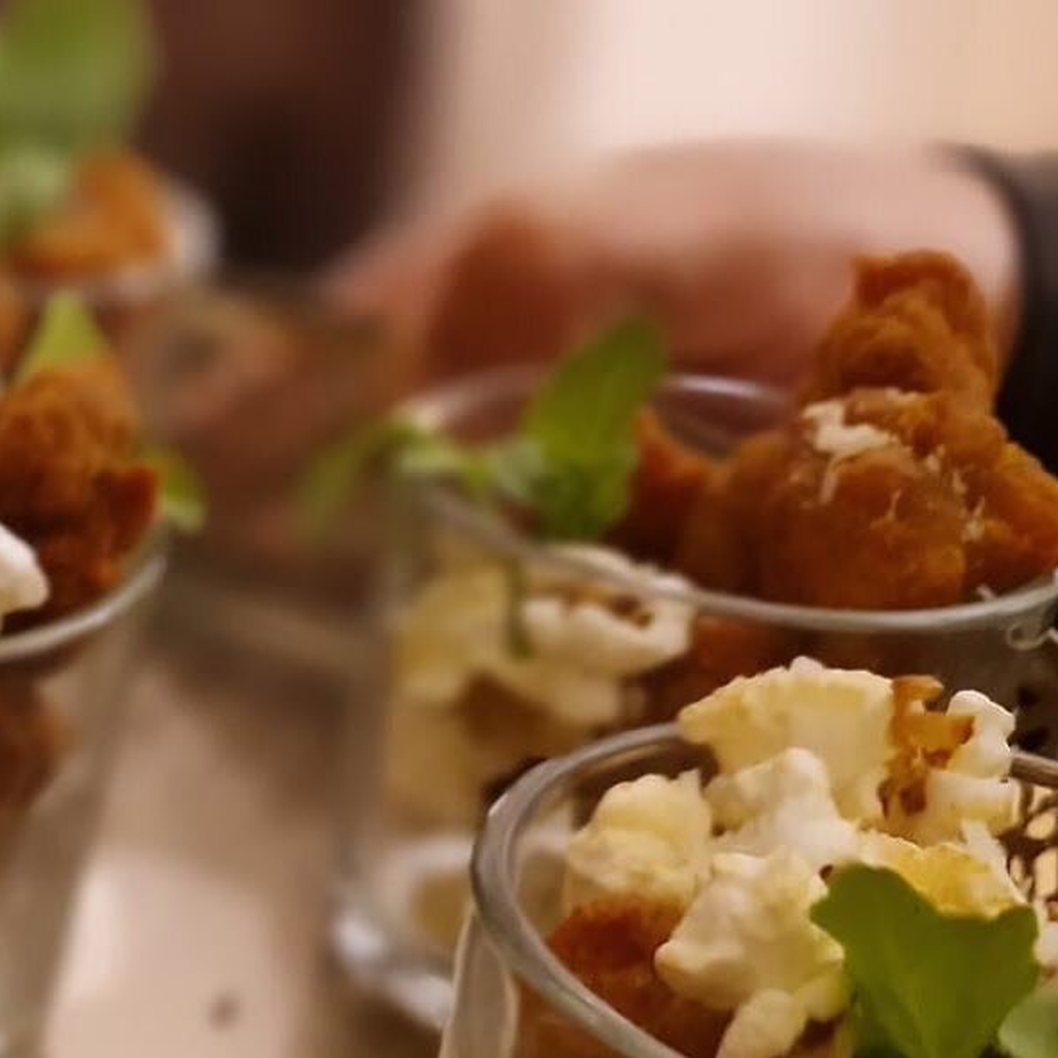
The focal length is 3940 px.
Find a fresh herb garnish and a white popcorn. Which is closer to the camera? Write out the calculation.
Fresh herb garnish: at (527, 460), depth: about 35.8 cm
White popcorn: at (802, 724), depth: about 29.7 cm
Compare the depths: 29.7 < 35.8
Closer: white popcorn
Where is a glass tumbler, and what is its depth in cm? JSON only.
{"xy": [555, 686], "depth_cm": 34.7}
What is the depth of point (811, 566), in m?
0.322
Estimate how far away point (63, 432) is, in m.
0.330
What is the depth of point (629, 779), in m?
0.305
